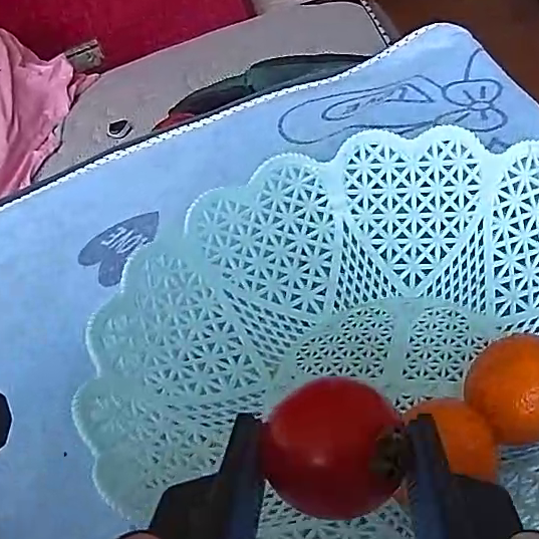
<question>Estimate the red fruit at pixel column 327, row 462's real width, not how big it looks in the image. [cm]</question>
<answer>about 2.4 centimetres</answer>
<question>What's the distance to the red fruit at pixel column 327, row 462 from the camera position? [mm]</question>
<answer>about 108 millimetres</answer>
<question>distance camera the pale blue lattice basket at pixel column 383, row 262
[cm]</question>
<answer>about 28.9 centimetres</answer>
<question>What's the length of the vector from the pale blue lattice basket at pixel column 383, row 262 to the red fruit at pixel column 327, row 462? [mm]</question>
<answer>about 187 millimetres</answer>
